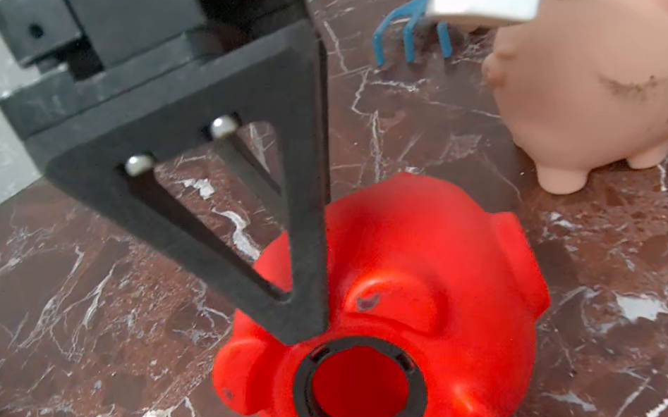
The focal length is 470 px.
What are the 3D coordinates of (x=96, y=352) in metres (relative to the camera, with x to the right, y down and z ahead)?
(-0.155, 0.091, 0.322)

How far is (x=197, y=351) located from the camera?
290 millimetres

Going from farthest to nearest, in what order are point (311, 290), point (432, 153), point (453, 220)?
point (432, 153) > point (453, 220) > point (311, 290)

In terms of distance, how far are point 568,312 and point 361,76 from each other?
12.19 inches

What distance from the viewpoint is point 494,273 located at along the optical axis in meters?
0.150

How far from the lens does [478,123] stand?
35.2cm

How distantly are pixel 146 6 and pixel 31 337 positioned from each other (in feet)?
1.089

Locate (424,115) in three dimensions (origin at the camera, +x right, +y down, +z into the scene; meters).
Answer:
(0.074, -0.067, 0.383)

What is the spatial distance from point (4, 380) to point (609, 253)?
1.285 ft

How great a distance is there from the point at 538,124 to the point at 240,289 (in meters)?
0.190

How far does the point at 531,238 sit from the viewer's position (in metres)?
0.260

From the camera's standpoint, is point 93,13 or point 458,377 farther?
point 458,377

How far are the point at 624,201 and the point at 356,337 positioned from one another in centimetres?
19.4

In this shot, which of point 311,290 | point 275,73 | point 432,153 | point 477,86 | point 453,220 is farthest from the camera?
point 477,86

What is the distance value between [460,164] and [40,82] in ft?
0.869

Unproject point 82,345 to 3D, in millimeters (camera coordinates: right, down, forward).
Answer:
(-169, 89, 333)

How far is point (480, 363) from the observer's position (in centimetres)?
14.2

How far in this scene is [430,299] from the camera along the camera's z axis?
0.133 m

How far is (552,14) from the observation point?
23.3cm

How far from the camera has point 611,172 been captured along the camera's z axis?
27.3 cm

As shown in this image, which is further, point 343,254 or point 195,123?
point 343,254

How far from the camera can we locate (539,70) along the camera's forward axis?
0.239 m

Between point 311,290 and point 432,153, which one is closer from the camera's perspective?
point 311,290
